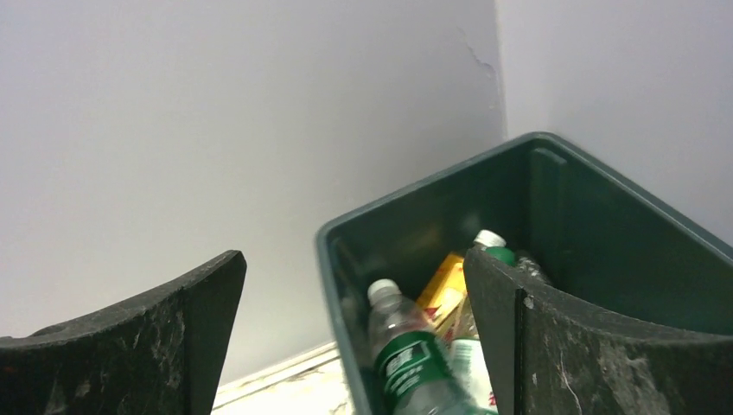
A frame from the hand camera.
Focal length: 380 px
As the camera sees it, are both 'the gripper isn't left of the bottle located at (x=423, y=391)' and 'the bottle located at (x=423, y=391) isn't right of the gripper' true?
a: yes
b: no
b: no
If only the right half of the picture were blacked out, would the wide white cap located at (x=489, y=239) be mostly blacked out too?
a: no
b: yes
b: yes
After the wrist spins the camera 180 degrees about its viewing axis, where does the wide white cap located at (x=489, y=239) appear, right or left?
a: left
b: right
a: left
